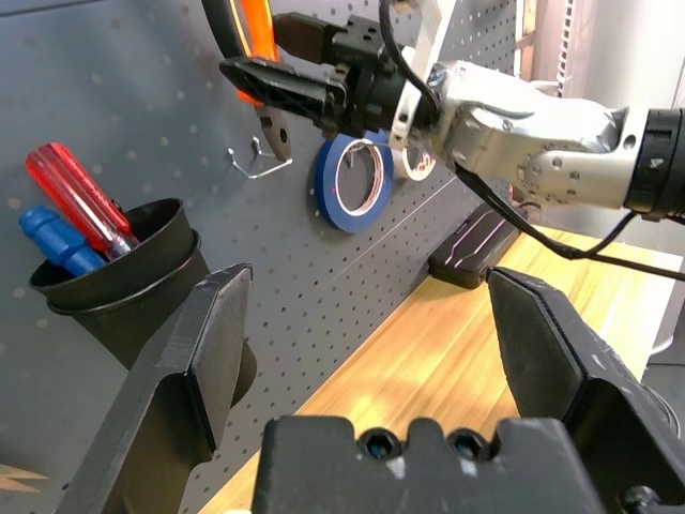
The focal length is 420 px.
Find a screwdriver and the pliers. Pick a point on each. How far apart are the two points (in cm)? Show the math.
Screwdriver: pixel (54, 166), depth ≈ 23.5 cm
Pliers: pixel (279, 134), depth ≈ 31.9 cm
Difference across the image ≈ 12.2 cm
Depth difference = 31.9 − 23.5 = 8.4 cm
Total distance = √(difference across the image² + depth difference²) = √(12.2² + 8.4²) = 14.8 cm
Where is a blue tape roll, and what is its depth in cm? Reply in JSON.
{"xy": [358, 220], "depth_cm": 46.3}
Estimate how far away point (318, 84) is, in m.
0.261
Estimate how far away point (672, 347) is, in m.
1.140
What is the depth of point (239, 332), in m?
0.114
